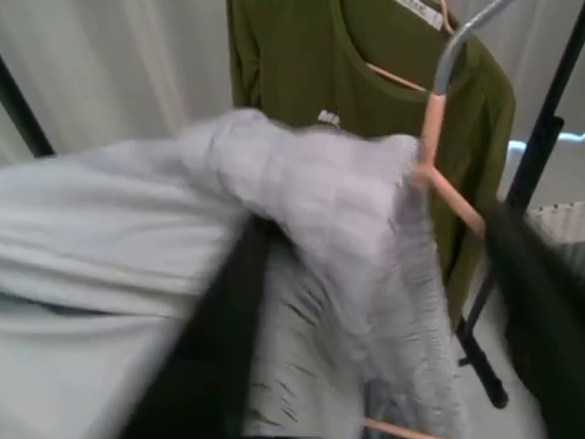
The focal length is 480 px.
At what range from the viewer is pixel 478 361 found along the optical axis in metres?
1.218

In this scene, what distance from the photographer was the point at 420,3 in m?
0.455

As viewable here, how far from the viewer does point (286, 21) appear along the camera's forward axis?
0.595 m

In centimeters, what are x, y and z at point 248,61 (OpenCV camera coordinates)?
(-5.9, -22.3, 68.0)

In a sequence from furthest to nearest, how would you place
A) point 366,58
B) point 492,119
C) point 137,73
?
point 137,73 > point 366,58 > point 492,119

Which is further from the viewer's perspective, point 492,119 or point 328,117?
point 328,117

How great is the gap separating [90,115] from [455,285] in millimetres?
1041

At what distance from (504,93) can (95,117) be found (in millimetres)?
1101

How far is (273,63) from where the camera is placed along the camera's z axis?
25.71 inches

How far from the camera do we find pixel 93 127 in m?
1.293

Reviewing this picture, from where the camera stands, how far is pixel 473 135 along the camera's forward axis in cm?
48.8

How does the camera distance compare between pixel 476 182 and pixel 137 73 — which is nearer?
pixel 476 182

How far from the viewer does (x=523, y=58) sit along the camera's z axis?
4.584 feet

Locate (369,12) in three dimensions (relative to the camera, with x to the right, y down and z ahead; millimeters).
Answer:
(85, -227, 513)

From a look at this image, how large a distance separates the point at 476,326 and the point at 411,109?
0.949 m

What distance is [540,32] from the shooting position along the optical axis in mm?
1337

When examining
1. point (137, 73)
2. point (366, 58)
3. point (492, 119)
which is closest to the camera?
point (492, 119)

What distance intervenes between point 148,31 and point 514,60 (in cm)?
105.3

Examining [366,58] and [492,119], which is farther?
[366,58]

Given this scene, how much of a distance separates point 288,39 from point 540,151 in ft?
1.499

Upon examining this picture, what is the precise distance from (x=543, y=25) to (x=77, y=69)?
126.9 centimetres

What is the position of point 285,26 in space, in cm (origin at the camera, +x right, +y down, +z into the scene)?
(-0.7, -24.3, 60.2)

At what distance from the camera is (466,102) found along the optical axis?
474 millimetres
